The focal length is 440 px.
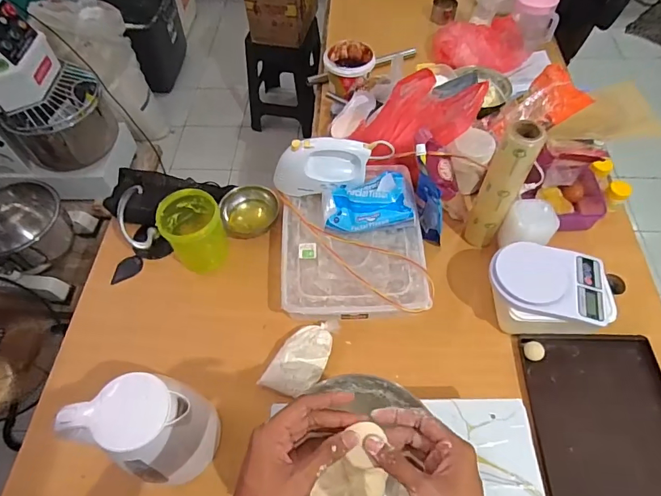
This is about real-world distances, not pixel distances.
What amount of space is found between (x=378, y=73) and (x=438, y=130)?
0.360 m

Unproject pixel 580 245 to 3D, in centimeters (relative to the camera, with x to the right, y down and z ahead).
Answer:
(56.3, -0.6, 99.2)

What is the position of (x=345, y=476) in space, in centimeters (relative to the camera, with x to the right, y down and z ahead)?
(2.0, 29.3, 56.1)

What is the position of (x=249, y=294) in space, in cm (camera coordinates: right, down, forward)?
(-16.9, 9.6, 91.2)

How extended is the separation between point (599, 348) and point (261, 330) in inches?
25.36

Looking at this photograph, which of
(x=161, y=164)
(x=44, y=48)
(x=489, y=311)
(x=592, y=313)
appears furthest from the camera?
(x=161, y=164)

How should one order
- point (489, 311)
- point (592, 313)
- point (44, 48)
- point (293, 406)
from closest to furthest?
point (293, 406) → point (592, 313) → point (489, 311) → point (44, 48)

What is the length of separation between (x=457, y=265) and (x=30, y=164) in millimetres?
1525

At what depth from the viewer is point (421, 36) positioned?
1.385 m

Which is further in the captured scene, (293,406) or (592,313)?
(592,313)

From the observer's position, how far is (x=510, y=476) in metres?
0.599

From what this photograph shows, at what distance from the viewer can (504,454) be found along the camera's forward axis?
61.6 cm

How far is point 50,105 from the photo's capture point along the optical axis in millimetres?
1505

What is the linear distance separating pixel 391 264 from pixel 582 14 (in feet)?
3.639

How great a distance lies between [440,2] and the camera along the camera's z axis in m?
1.421

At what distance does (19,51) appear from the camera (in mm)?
1375

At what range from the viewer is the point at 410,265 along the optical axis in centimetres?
86.9

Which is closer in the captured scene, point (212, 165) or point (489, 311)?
point (489, 311)

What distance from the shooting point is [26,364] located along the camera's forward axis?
1.408 m

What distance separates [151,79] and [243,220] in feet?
4.848

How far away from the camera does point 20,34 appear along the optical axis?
1.374 metres

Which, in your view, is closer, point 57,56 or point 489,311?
point 489,311

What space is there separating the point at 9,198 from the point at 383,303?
1.339 meters
